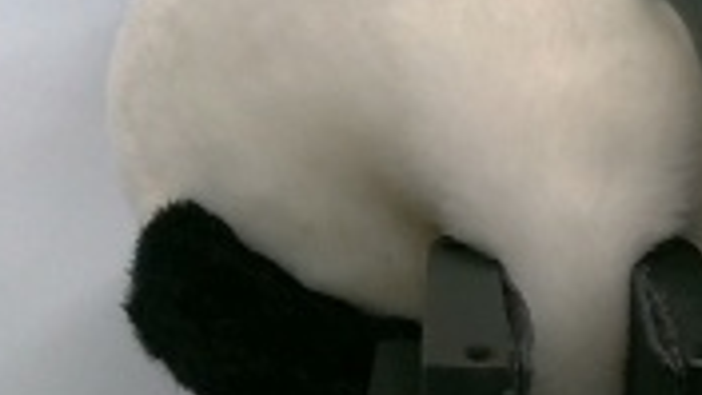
Distance, the panda seen at [436, 29] to the spot at [436, 177]? Roughly is fine. Tell me briefly.

Somewhere around 2 cm.

Distance, the spot at [201, 265] to the spot at [644, 69]? Roughly is fine. Tell me briefly.

Somewhere around 6 cm.

Distance, the spot at [540, 237] to the spot at [169, 169]? Roughly is fine. Tell me briefly.

Somewhere around 5 cm.

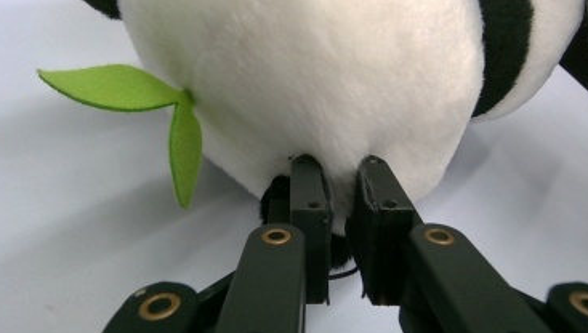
Distance, the spot at [56, 34] to the spot at [133, 208]? Roughly is fine. Tell me briefly.

Somewhere around 10 cm.

Distance, the spot at [447, 26] to the spot at [88, 284]? Roughly is fine. Tell me briefly.

Somewhere around 14 cm.

Distance, the spot at [409, 138] to the spot at [561, 108]? Roughly is fine. Tell me briefly.

Somewhere around 36 cm.

